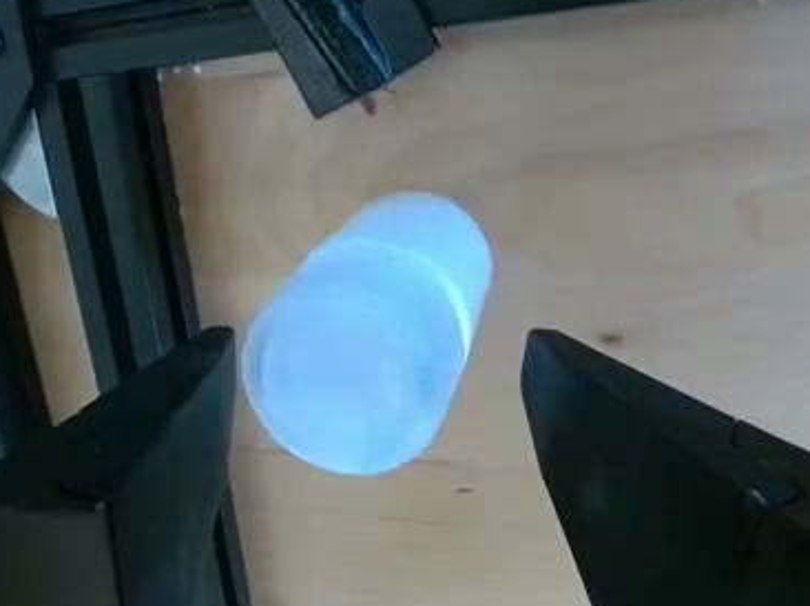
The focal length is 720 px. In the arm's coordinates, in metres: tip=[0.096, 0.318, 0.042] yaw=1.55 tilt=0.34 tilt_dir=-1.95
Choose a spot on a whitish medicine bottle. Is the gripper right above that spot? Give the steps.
Whitish medicine bottle: pixel (361, 352)
Spot straight below the gripper: (380, 372)
Offset right in the image ≈ -0.002 m
Offset up in the image ≈ 0.003 m
Image right, in the arm's axes = (cos(yaw), sin(yaw)) = (cos(1.55), sin(1.55)) = (0.021, 1.000)
Image up, in the arm's axes = (-sin(yaw), cos(yaw)) = (-1.000, 0.021)
Move = offset right × image right + offset up × image up = -0.002 × (0.021, 1.000) + 0.003 × (-1.000, 0.021) = (-0.003, -0.002) m
Goal = tip + move = (0.096, 0.318) + (-0.003, -0.002) = (0.093, 0.316) m
Distance to move = √((-0.003)² + (-0.002)²) = 0.004 m
Lined up (within 0.02 m)? 0.004 < 0.02, so yes
